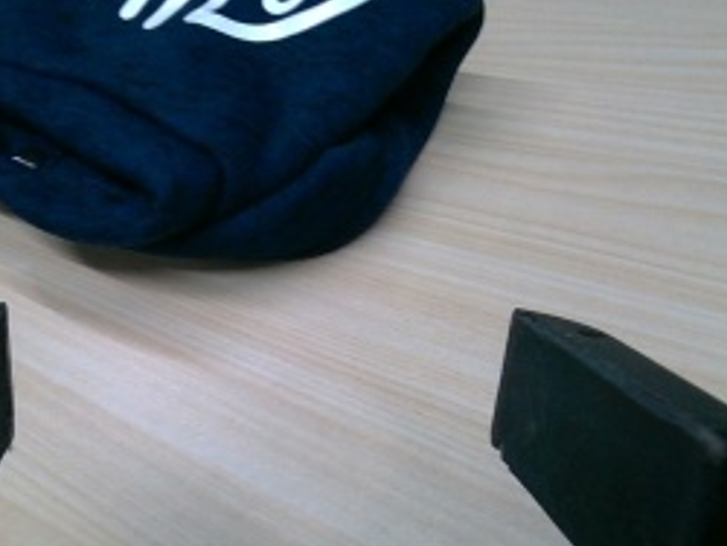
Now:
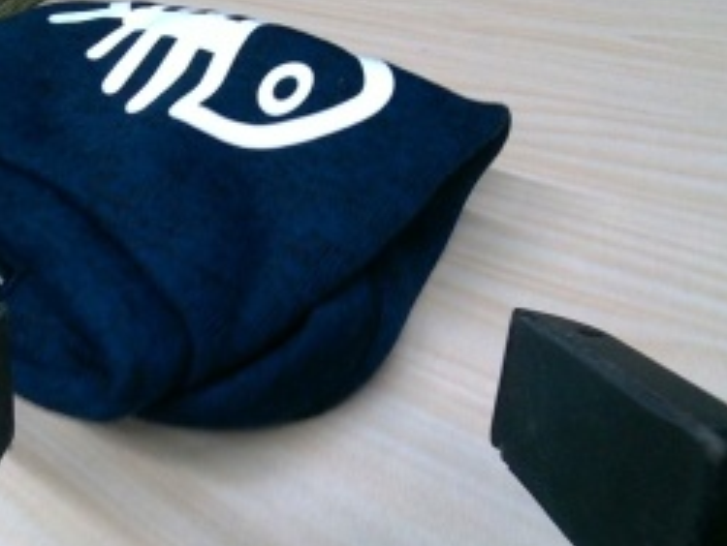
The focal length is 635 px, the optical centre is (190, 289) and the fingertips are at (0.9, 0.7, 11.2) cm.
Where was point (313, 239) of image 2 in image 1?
[322, 93]
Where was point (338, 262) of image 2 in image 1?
[345, 108]
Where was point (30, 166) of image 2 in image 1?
[61, 70]
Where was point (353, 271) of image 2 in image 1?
[358, 119]
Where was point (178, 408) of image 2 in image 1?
[214, 231]
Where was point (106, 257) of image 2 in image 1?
[137, 123]
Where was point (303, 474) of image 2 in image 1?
[325, 293]
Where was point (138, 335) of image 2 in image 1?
[175, 163]
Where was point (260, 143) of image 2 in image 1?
[268, 36]
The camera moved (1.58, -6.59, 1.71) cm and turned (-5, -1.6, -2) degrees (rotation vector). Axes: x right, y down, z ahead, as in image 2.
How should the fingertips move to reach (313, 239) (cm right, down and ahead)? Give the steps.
Same point in image 1: (322, 93)
Lens distortion: small
Corrected for the turn = (322, 93) rotated by (5, 1.6, 2) degrees = (353, 34)
Parallax in y = 34 - 239 = -205 px
Pixels from centre = 34 - 289 = -255 px
Depth = (focal length * move down - pixels from centre * move ahead) / parallax = (635 * (-6.59) - (-255) * 1.71) / (-205) = (-4184.65 - (-436.05)) / (-205) = -3748.6 / (-205) = 18.3 cm
Right of the camera = (x - centre x) * depth / focal length = (313 - 190) * 18.3 / 635 = 3.5 cm
Down from the camera = (y - centre y) * depth / focal length = (239 - 289) * 18.3 / 635 = -1.4 cm
From the fingertips = (right, down, depth) - fingertips = (3.5, -1.4, 18.3) - (0.9, 0.7, 11.2) = (2.6, -2.1, 7.1) cm
If I closed now, would that point be between the fingertips? no
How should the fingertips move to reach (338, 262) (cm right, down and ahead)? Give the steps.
Same point in image 1: (345, 108)
Lens distortion: small
Corrected for the turn = (345, 108) rotated by (5, 1.6, 2) degrees = (376, 51)
Parallax in y = 51 - 262 = -211 px
Pixels from centre = 51 - 289 = -238 px
Depth = (focal length * move down - pixels from centre * move ahead) / parallax = (635 * (-6.59) - (-238) * 1.71) / (-211) = (-4184.65 - (-406.98)) / (-211) = -3777.67 / (-211) = 17.9 cm
Right of the camera = (x - centre x) * depth / focal length = (338 - 190) * 17.9 / 635 = 4.2 cm
Down from the camera = (y - centre y) * depth / focal length = (262 - 289) * 17.9 / 635 = -0.8 cm
From the fingertips = (right, down, depth) - fingertips = (4.2, -0.8, 17.9) - (0.9, 0.7, 11.2) = (3.3, -1.5, 6.7) cm
If I closed now, would that point be between the fingertips? no
